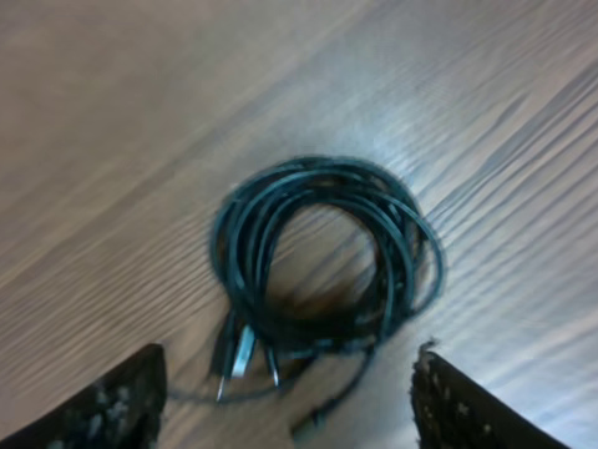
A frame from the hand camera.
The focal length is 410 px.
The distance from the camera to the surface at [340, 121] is twenty-four centimetres.
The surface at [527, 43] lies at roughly twenty-three centimetres from the camera.
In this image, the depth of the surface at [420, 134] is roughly twenty-four centimetres.
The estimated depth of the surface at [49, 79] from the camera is twenty-seven centimetres.
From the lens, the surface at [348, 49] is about twenty-four centimetres away.
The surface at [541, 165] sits twenty-three centimetres from the camera.
